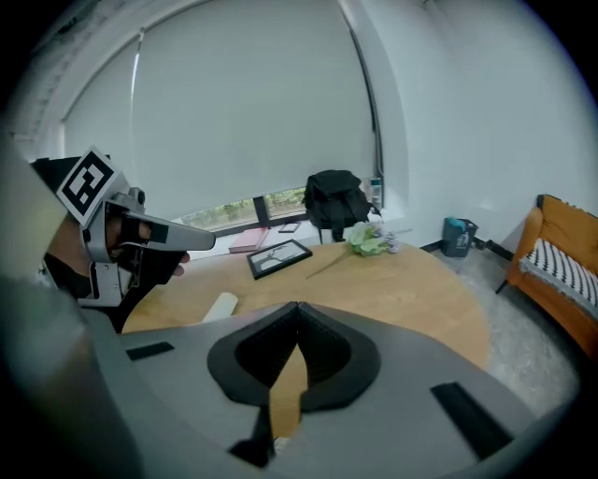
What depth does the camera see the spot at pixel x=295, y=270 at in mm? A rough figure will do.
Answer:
Depth: 410 millimeters.
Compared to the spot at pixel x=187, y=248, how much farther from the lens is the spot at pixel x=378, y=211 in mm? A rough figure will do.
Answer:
Close to 630 millimeters.
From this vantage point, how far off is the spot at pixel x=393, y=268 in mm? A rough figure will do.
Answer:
The depth is 336 millimeters.
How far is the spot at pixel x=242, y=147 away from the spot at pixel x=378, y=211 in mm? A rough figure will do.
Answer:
It comes to 888 millimeters.
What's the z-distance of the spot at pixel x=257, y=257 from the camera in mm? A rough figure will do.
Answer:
About 491 millimeters from the camera.
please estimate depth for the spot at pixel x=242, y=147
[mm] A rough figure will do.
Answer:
Around 715 millimeters.
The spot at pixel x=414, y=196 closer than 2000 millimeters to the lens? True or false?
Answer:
true
